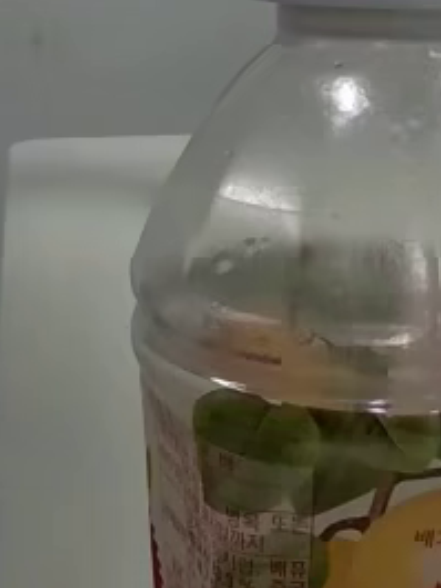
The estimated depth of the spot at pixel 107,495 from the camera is 33.5 centimeters.
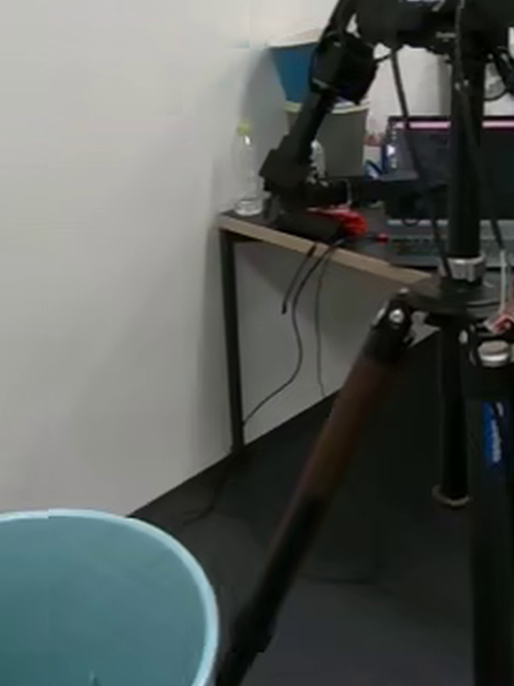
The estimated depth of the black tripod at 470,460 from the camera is 78.0 centimeters.
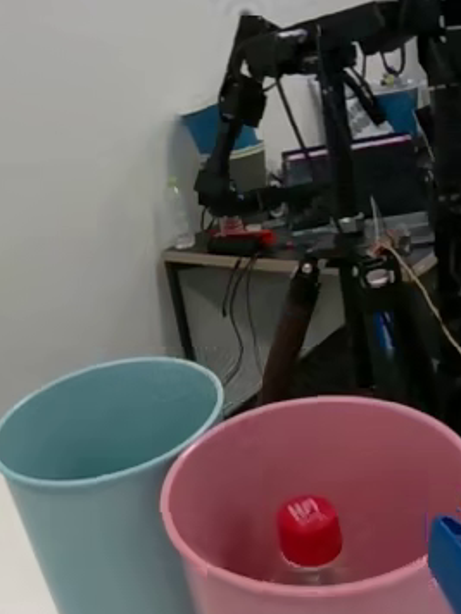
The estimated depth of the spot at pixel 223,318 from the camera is 225.6 centimeters.
